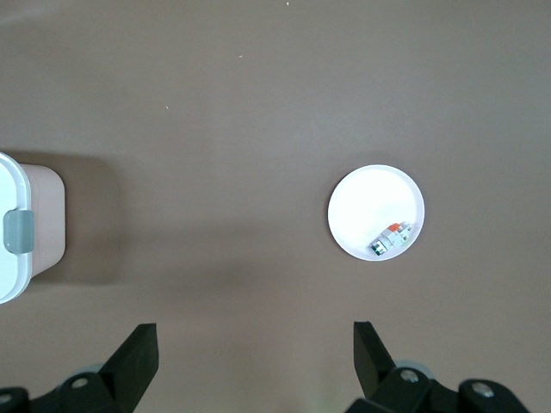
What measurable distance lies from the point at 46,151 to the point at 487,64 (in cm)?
85.8

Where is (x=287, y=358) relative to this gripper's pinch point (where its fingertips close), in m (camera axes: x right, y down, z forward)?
(0.031, 0.249, 0.517)

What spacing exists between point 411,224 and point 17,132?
77.9 cm

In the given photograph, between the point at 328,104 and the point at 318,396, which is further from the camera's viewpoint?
the point at 318,396

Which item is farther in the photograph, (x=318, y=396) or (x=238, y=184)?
(x=318, y=396)

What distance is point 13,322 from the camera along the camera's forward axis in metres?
0.671

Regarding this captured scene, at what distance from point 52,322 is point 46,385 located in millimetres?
136

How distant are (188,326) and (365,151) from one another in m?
0.494

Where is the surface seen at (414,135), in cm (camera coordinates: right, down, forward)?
(26.2, -13.9, 63.5)

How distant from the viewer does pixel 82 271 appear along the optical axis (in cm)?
66.1

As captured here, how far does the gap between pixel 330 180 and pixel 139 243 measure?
393 mm

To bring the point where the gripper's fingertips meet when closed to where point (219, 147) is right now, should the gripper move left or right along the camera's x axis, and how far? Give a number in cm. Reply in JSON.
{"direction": "left", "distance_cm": 10.1}

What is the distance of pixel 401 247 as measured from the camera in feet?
2.088

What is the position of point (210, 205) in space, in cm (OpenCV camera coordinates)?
(-13.0, -0.5, 64.9)

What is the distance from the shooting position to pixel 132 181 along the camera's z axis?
2.113 ft

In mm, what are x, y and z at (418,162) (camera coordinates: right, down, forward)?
(273, -88, 640)

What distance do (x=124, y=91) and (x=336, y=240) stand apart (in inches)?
19.37

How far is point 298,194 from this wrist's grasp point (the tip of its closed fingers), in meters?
0.494

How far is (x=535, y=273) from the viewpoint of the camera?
66.3 cm

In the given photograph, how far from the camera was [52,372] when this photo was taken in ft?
2.238

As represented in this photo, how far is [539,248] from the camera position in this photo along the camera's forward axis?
0.658 meters

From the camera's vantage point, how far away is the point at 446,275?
663 mm

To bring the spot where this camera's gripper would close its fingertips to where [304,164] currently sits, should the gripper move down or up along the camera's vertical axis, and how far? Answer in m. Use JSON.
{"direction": "up", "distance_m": 0.143}

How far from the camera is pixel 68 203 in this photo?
2.124 feet

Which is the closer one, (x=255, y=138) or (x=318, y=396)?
(x=255, y=138)
